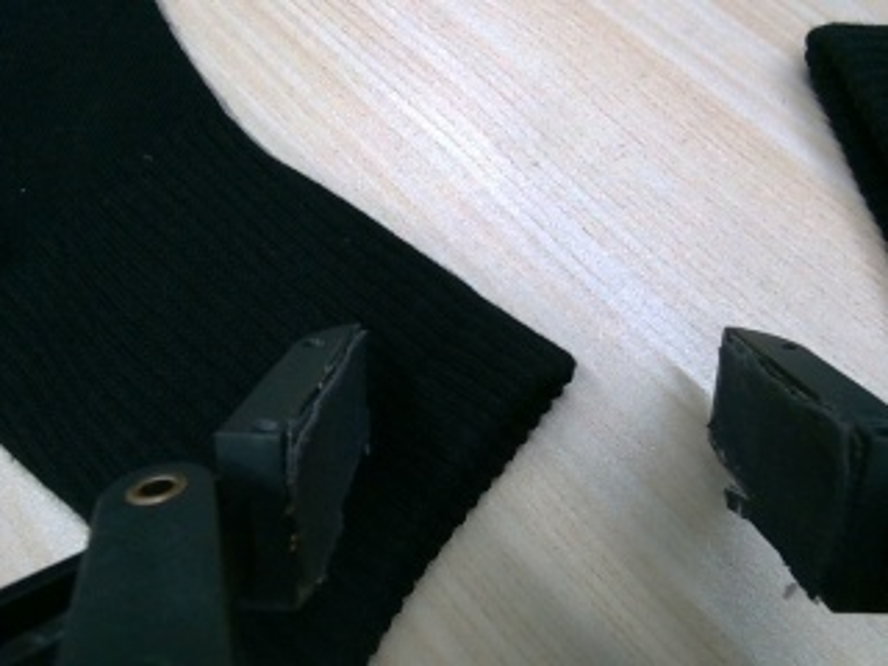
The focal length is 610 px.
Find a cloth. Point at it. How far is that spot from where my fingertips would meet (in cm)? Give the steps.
Where the fingertips would meet: at (535, 367), depth ≈ 11.2 cm
Cloth: at (126, 259), depth ≈ 12.5 cm
Ahead = object depth - fingertip depth = 12.5 - 11.2 = 1.3 cm
Right of the fingertips ≈ -8.4 cm
Down from the fingertips ≈ -2.2 cm
Straight-line distance = √(ahead² + right² + down²) = √(1.3² + (-8.4)² + (-2.2)²) = 8.8 cm
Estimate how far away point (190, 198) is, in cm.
12.9
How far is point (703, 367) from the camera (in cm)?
11.5
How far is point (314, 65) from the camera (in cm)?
13.9
